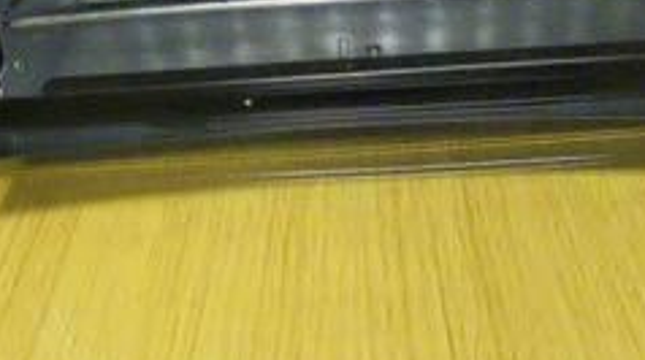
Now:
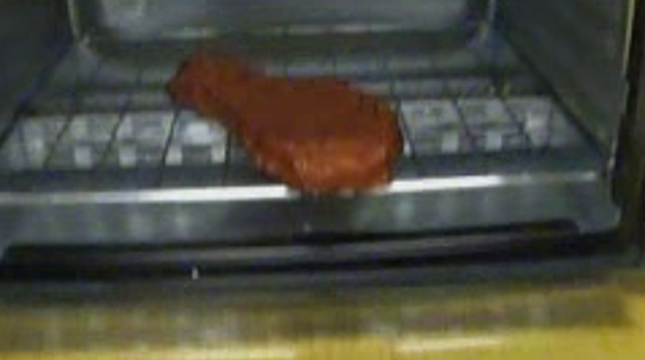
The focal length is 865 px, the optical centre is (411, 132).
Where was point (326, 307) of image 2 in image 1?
[395, 144]
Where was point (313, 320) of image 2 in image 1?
[379, 158]
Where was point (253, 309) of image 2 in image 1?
[314, 149]
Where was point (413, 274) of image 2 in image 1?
[492, 106]
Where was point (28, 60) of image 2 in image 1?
out of view
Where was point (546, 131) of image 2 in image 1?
out of view
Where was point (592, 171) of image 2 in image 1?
out of view
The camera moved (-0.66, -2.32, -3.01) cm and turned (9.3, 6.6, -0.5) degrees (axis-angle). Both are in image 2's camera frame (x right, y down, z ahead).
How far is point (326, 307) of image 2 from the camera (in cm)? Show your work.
Match in image 1: (395, 144)
Lens distortion: too large to triangulate
Estimated depth ≈ 32.6 cm
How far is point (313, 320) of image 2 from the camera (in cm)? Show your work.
Match in image 1: (379, 158)
Lens distortion: too large to triangulate
Estimated depth ≈ 31.8 cm
